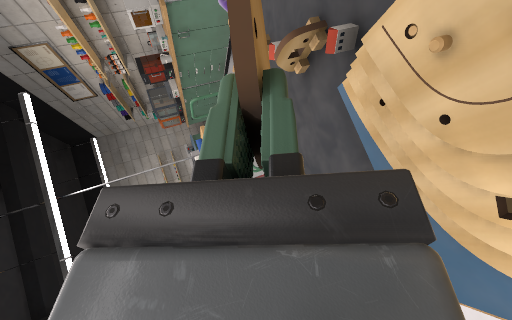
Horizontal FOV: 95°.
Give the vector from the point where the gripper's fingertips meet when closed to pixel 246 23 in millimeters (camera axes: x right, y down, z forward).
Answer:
(-5, -20, -37)

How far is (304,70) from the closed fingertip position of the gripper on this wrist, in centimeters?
27.4

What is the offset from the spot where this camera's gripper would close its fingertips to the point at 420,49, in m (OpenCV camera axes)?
(0.097, -0.034, 0.014)

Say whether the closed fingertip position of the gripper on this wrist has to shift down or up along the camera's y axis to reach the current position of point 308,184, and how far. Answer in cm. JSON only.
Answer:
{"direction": "down", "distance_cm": 3.9}

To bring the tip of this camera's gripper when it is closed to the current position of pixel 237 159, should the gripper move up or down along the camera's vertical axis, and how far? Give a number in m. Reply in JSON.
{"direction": "down", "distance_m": 0.032}

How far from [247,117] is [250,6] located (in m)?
0.042

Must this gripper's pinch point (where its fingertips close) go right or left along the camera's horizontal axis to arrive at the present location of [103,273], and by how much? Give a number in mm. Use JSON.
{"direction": "left", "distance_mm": 41}

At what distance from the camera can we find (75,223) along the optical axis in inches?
191.13

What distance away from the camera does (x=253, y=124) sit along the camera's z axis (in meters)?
0.108

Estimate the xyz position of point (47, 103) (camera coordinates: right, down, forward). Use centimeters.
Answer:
(-355.1, -96.2, 401.9)

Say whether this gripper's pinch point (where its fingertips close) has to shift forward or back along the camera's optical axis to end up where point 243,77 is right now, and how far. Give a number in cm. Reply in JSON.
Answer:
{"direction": "back", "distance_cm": 3.2}

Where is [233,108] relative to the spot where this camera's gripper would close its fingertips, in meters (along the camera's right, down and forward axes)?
(-0.011, 0.010, -0.028)

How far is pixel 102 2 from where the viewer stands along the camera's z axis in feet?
8.895

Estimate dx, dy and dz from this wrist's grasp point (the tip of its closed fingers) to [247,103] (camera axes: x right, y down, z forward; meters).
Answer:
(-0.005, 0.008, -0.027)

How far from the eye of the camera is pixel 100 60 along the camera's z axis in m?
3.483

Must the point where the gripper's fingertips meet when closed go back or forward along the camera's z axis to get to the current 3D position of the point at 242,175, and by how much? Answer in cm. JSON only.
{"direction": "back", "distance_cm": 3.1}

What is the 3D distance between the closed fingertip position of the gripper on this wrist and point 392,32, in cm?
10.5

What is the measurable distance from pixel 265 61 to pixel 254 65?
48 millimetres

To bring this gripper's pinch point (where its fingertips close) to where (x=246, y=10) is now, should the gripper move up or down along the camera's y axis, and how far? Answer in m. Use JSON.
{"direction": "up", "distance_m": 0.025}
